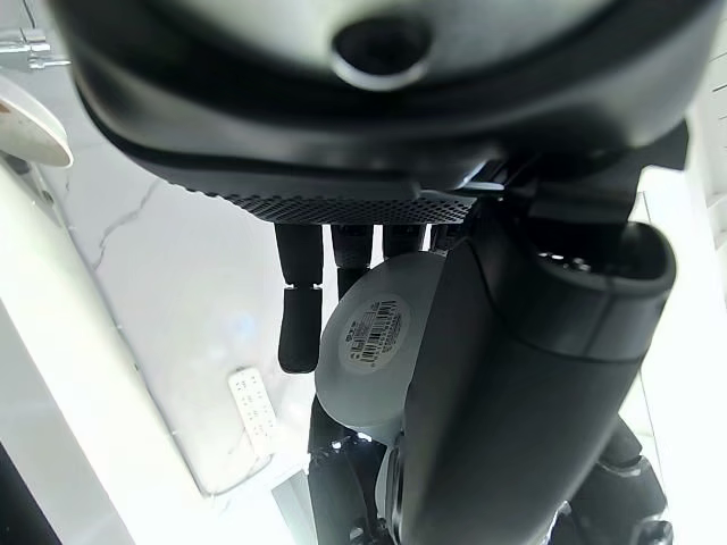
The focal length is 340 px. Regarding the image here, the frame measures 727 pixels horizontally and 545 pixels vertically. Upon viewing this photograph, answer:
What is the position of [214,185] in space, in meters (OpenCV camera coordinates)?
(-0.031, -0.019, 0.064)

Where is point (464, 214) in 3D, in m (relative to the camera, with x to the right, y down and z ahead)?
(0.026, -0.023, 0.106)

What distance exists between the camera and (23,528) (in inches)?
9.38

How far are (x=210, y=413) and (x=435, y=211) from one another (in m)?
0.77

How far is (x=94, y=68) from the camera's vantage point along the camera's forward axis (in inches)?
1.68

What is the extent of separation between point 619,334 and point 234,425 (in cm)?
82.8

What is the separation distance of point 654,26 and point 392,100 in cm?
3.0

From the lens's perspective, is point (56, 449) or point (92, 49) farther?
point (56, 449)

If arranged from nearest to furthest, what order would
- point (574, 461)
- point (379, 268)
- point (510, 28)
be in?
point (510, 28), point (574, 461), point (379, 268)

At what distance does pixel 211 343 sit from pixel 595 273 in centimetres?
78.3

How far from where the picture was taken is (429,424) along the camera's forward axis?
0.07 meters

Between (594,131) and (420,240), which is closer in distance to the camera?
(594,131)

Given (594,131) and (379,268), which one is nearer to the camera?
(594,131)

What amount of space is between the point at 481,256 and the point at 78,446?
1.051 ft

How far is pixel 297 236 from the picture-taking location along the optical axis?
13.7 centimetres

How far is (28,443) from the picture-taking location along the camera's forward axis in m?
0.23

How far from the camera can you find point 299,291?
0.499 ft

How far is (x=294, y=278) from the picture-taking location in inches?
5.91

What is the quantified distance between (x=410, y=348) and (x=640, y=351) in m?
0.06

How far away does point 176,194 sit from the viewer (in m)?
0.69

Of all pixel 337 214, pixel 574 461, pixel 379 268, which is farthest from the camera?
pixel 379 268

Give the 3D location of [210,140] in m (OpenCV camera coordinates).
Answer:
(-0.025, -0.022, 0.051)

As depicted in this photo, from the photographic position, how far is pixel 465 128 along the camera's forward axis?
4.7cm
